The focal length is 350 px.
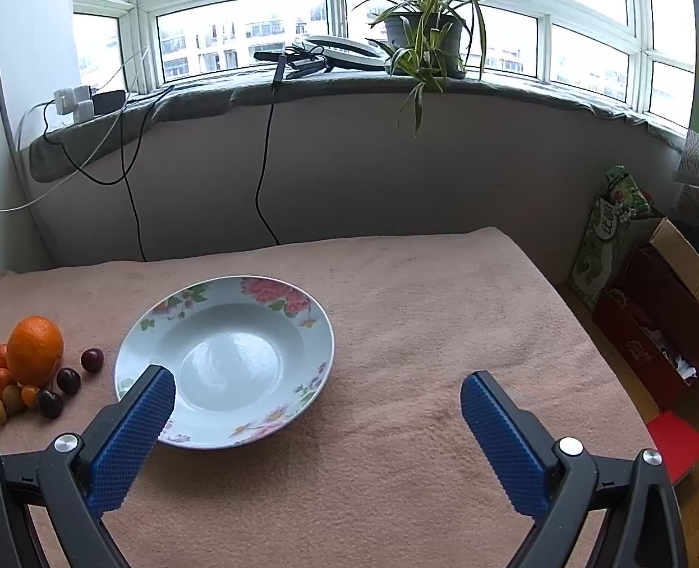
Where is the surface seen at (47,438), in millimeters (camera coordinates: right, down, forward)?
(-249, 136, 185)

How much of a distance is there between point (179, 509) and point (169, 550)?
3.1 cm

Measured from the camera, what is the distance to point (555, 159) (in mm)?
552

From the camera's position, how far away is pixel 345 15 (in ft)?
3.138

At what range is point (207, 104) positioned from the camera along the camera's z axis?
42.6cm

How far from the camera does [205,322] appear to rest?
11.72 inches

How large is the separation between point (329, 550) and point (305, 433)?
0.087 metres

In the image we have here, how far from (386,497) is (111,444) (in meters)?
0.174

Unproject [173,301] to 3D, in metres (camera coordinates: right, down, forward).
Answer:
(-0.164, 0.017, 0.293)

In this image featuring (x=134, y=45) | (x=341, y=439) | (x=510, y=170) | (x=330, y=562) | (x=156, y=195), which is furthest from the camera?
(x=134, y=45)

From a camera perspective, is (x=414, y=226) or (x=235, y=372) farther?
(x=414, y=226)

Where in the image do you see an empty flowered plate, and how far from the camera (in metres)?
[308, 331], 0.275 metres

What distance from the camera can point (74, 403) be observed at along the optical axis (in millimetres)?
221

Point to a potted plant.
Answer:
[426, 31]

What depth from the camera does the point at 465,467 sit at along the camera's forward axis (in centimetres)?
19.6

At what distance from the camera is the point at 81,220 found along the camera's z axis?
485 mm

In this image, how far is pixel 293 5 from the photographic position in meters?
0.921

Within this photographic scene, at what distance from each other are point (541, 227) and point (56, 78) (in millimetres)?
1131
